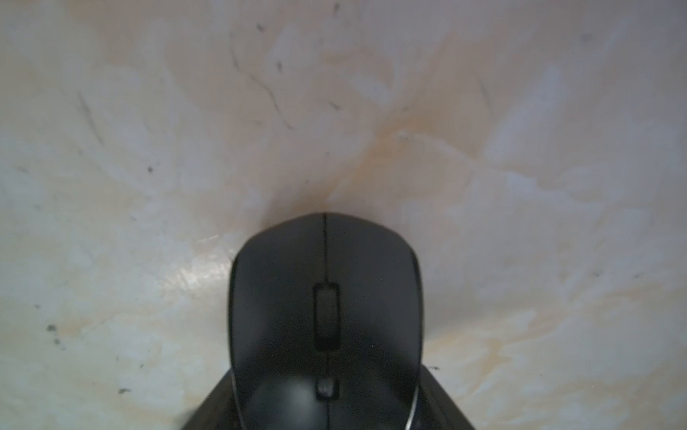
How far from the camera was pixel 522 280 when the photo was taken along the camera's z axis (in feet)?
0.314

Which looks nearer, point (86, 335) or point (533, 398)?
point (86, 335)

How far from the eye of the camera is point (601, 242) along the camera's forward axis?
92mm

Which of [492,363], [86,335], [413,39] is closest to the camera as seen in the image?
[413,39]

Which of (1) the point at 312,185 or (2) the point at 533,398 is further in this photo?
(2) the point at 533,398

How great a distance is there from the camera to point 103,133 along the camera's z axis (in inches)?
2.44

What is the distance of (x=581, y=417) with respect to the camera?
0.453ft

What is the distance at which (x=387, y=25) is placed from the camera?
0.060 metres

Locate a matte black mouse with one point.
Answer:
(324, 318)

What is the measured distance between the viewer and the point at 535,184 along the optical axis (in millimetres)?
81

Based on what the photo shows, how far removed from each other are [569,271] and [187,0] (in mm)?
137

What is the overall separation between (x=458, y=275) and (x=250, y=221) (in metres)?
0.072

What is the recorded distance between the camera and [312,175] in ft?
0.237

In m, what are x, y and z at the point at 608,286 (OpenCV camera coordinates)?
(0.099, 0.025, 0.101)

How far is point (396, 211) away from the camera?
7.9 centimetres

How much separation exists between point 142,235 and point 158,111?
0.115 feet

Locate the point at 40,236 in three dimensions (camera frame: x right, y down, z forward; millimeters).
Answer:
(-89, 6, 70)

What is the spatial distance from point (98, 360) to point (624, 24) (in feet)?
0.615
